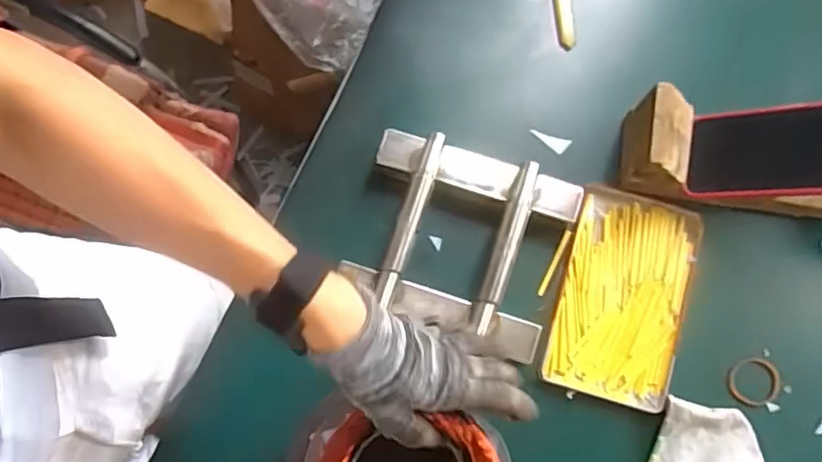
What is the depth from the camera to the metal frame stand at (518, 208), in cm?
54.4
